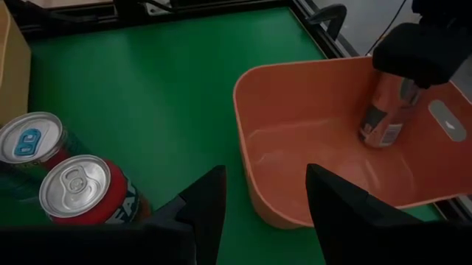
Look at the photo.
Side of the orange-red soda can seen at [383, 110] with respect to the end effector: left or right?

right

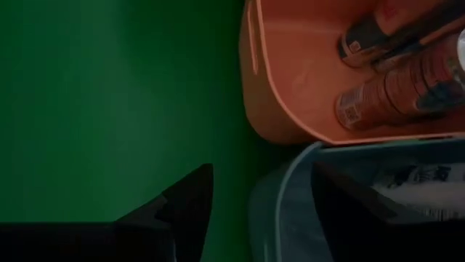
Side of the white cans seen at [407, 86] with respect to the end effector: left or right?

right

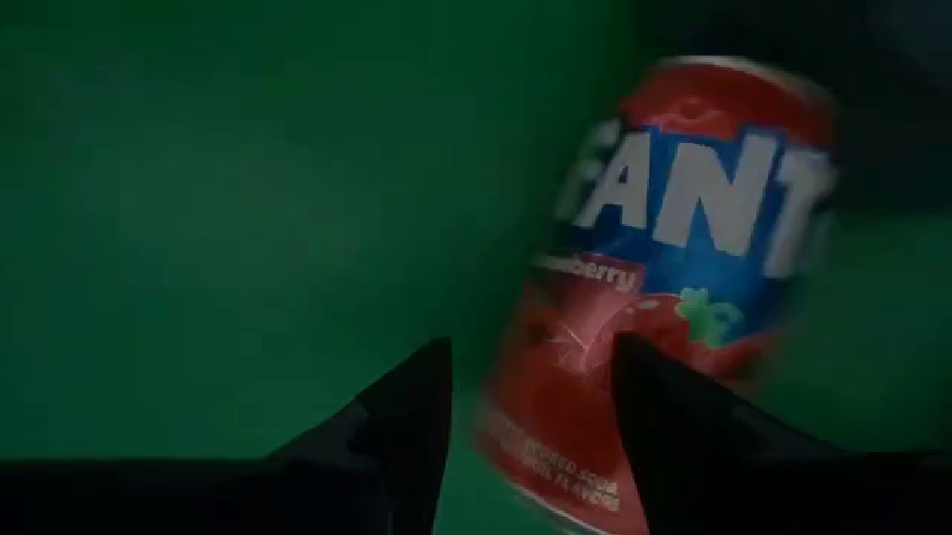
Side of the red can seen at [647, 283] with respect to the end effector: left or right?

right

